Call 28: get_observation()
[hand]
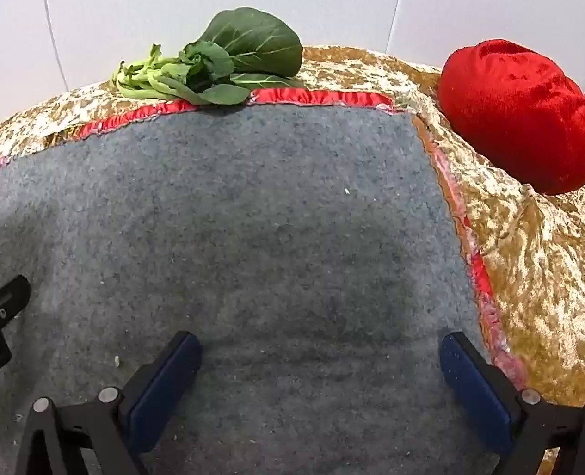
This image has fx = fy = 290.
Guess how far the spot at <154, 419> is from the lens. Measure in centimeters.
6.5 centimetres
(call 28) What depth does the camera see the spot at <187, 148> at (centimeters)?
14.9 centimetres
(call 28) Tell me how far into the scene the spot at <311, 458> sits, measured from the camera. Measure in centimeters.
7.7 centimetres
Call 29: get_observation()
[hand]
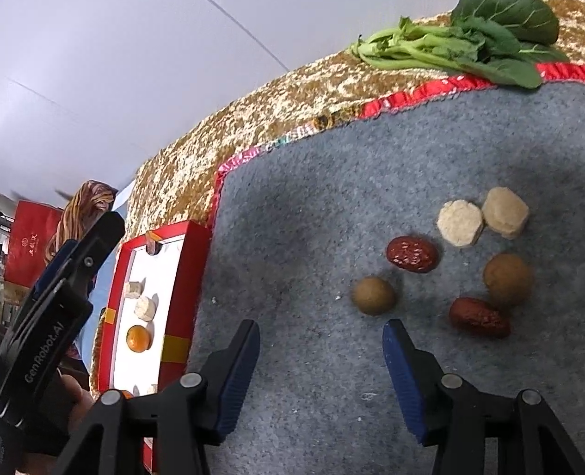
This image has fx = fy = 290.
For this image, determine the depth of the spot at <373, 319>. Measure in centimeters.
15.2 centimetres
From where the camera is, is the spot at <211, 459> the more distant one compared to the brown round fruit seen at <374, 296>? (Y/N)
Y
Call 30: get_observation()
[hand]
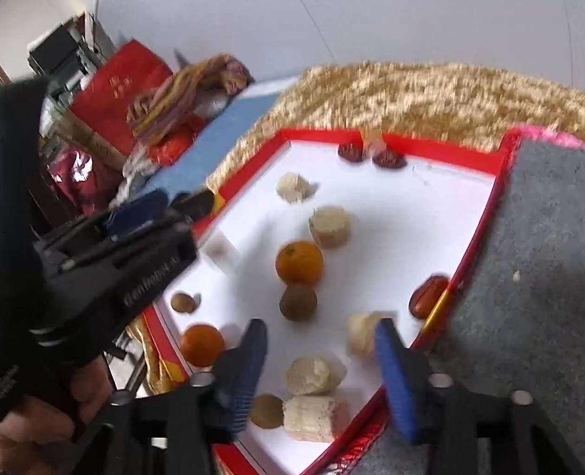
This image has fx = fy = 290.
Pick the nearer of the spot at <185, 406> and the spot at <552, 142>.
The spot at <185, 406>
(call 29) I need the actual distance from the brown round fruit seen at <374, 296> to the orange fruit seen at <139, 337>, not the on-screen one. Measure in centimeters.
28.0 centimetres
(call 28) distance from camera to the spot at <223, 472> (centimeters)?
7.3 centimetres
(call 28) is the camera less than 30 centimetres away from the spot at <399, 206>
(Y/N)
Y
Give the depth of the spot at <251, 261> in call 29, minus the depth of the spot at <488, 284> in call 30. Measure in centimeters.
9.1 centimetres
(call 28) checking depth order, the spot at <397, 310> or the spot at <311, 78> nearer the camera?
The spot at <397, 310>
